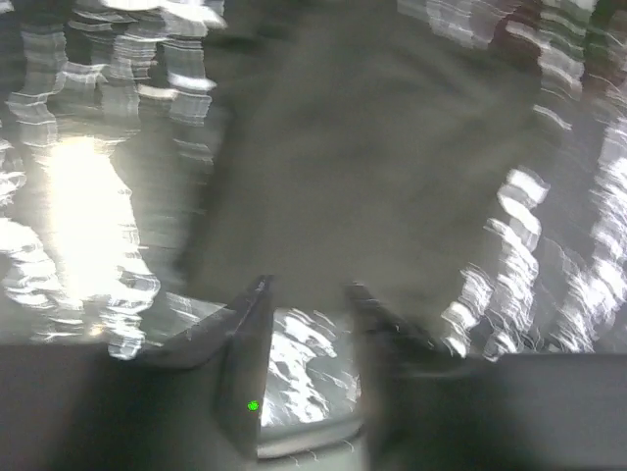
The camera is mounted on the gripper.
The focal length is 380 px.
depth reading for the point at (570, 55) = 0.317 m.
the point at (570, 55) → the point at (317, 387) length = 0.352 m.
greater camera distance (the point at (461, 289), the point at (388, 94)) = The point at (461, 289).
